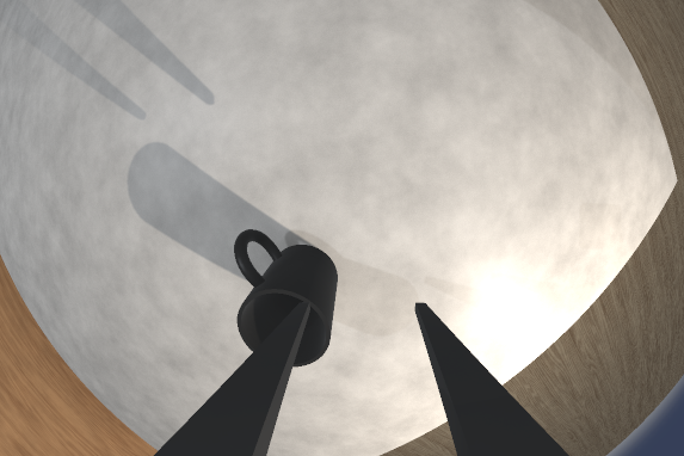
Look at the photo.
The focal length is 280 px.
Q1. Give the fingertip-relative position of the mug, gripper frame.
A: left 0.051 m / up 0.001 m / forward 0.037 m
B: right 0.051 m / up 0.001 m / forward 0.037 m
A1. A

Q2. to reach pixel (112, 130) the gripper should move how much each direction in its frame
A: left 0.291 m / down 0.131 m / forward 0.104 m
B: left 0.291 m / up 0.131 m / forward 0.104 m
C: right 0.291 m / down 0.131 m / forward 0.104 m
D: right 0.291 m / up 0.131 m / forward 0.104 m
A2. B

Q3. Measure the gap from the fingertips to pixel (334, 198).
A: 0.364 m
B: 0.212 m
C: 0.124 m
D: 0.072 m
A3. C

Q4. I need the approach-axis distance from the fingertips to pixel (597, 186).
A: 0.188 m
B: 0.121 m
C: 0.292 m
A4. B

